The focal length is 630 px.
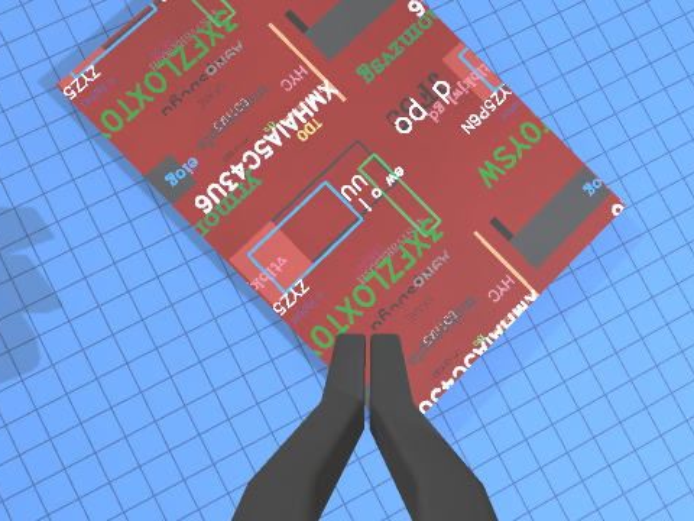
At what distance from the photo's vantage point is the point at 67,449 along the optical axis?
23.6 cm

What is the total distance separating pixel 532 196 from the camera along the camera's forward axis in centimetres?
23.9

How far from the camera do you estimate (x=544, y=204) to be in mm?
239

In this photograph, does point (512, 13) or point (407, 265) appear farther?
point (512, 13)

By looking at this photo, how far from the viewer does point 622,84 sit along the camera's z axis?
255mm

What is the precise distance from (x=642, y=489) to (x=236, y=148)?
0.670ft

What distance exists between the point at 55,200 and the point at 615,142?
22.3cm

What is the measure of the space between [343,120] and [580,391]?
0.459 feet

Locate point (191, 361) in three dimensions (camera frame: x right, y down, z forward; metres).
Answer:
(-0.059, 0.038, 0.240)

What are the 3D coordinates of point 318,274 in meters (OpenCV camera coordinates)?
(-0.010, 0.005, 0.235)

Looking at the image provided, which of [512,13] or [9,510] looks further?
[512,13]

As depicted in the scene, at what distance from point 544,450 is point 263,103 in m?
0.17

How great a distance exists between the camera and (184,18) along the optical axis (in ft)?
0.80

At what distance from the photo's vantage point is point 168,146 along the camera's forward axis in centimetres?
23.8

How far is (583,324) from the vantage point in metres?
0.24

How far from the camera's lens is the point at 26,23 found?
252 millimetres
